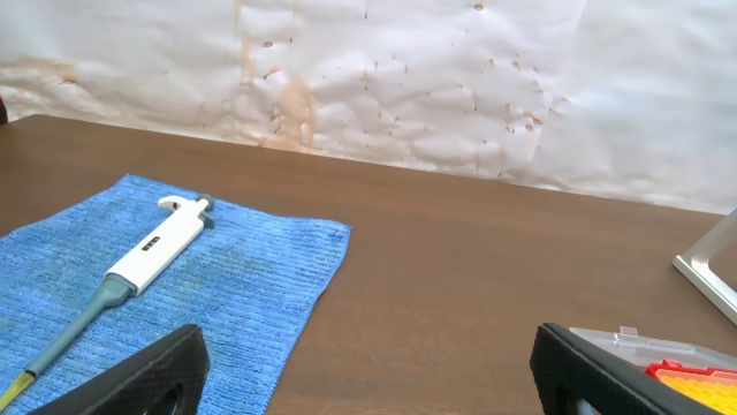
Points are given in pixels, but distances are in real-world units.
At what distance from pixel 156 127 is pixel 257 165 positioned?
0.21m

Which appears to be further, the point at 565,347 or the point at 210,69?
the point at 210,69

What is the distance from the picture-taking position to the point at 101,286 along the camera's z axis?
0.994 ft

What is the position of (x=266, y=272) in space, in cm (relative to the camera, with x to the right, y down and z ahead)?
(-8.9, 6.1, 35.6)

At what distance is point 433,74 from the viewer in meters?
0.55

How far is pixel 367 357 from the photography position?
292mm

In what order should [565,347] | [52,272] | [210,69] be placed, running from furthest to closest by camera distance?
[210,69] > [52,272] > [565,347]

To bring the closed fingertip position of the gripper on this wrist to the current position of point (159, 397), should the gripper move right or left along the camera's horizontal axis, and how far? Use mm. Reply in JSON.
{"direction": "left", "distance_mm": 44}

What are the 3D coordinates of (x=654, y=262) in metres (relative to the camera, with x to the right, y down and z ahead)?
(0.375, 0.068, 0.471)

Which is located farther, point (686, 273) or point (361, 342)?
point (686, 273)

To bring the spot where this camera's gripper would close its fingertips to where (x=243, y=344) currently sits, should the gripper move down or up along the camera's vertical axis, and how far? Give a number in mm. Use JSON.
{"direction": "down", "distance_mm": 68}

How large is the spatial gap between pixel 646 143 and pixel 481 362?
50.3cm

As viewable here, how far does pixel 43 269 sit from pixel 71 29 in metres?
0.43

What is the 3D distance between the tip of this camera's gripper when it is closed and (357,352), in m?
0.21

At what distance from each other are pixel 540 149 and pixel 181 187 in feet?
1.74

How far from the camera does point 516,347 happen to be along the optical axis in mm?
322

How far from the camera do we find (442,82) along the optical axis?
1.814ft

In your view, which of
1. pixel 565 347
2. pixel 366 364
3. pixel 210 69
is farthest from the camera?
pixel 210 69

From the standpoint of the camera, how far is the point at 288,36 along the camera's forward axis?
1.772ft

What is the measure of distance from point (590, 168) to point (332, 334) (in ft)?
1.73

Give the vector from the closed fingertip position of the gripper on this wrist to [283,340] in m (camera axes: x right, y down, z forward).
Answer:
(-0.060, 0.068, 0.197)

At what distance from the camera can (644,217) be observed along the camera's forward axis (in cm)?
58.0

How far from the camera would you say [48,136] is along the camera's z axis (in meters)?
0.54

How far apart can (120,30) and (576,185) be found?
75.6 centimetres

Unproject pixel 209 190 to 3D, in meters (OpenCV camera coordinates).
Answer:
(-0.192, -0.023, 0.473)

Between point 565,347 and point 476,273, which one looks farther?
point 476,273

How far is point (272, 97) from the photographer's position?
0.58 meters
